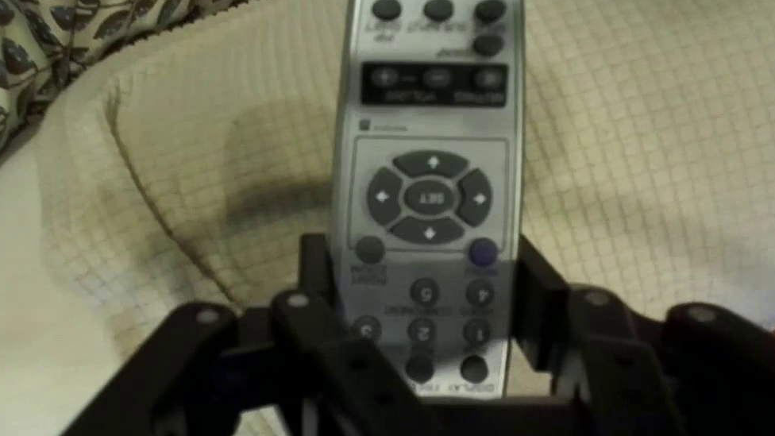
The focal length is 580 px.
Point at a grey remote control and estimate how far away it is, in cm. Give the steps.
Position in the image: (429, 117)
Edges: (335, 154), (521, 161)
Size in the image = √((521 − 335)² + (161 − 154)²) = 186 px
Physical size ≈ 4.5 cm
Distance from the camera = focal length × physical size / size in the image = 580 × 4.5 / 186 = 14.0 cm
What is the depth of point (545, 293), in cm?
13.2
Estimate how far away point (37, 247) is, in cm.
23.2
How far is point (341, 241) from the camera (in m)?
0.15
